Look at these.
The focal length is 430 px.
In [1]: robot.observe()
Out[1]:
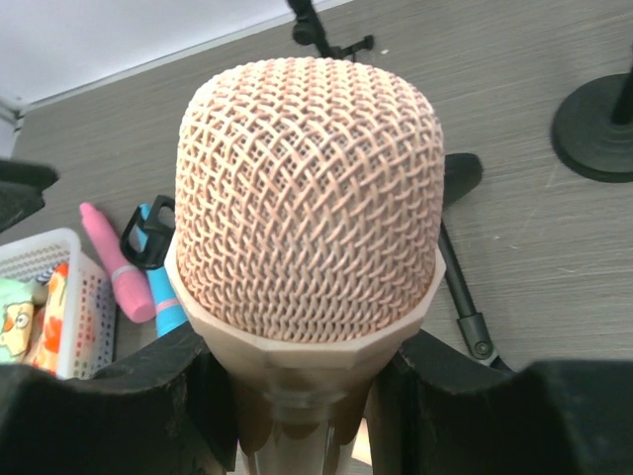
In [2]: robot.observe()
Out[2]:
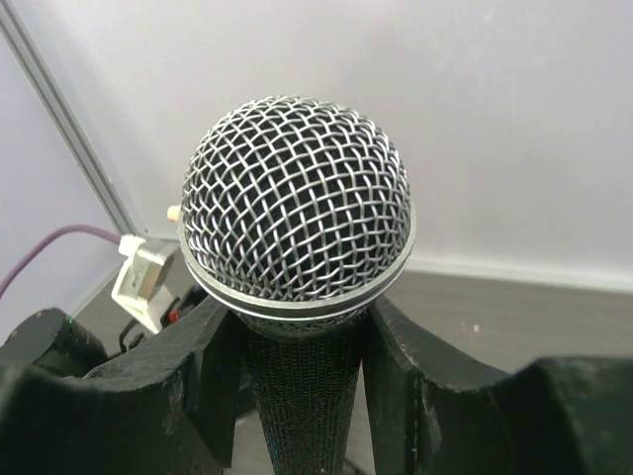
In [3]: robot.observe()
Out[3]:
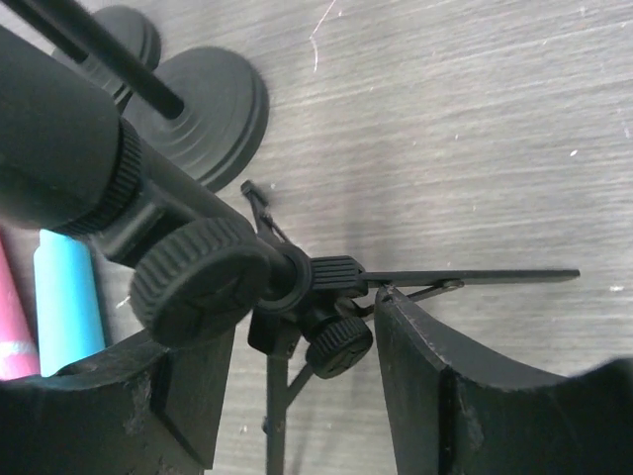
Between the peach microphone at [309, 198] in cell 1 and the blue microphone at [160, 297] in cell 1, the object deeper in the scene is the blue microphone.
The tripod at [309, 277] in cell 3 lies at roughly 127 millimetres from the camera.
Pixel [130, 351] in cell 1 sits 531 millimetres from the camera.
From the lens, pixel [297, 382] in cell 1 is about 80 millimetres away.
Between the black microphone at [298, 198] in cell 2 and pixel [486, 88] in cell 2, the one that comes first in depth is the black microphone at [298, 198] in cell 2.
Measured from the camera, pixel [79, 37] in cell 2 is 719 millimetres away.
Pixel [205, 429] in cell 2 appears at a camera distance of 90 millimetres.
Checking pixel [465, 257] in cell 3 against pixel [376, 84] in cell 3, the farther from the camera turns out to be pixel [376, 84] in cell 3.
